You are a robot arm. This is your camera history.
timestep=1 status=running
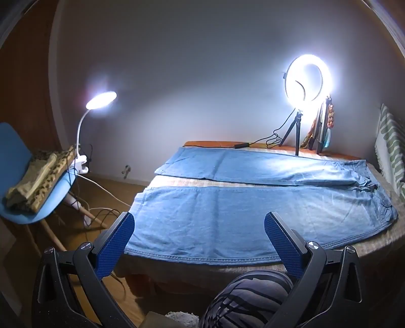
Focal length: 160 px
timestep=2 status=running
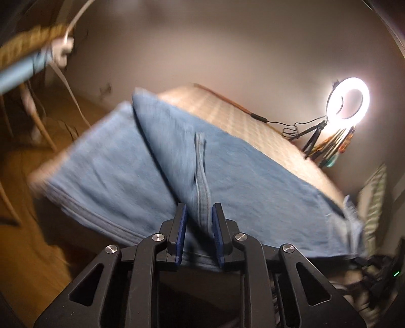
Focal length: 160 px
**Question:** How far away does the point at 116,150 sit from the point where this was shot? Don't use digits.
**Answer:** one hundred forty-two millimetres

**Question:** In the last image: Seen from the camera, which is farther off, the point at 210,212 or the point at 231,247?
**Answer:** the point at 210,212

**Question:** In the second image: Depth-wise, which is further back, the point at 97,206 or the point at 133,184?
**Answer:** the point at 133,184

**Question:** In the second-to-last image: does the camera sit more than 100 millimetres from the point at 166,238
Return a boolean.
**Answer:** true

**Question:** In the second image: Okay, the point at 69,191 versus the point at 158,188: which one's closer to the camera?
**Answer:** the point at 69,191

